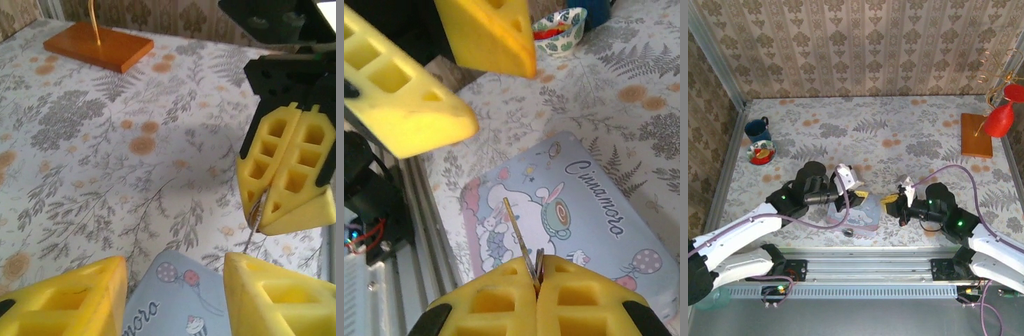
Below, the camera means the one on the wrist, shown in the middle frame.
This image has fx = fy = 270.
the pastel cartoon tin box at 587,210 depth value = 201 mm
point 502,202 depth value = 247 mm
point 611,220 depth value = 187 mm
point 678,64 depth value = 375 mm
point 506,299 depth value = 72 mm
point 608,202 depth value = 197 mm
